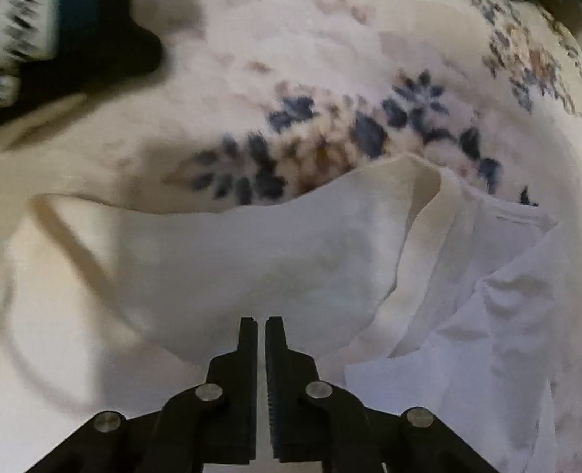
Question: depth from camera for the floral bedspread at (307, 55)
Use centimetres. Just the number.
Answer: 16.8

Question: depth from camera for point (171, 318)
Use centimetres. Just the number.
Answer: 12.0

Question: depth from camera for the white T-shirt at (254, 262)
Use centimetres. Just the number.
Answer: 13.4

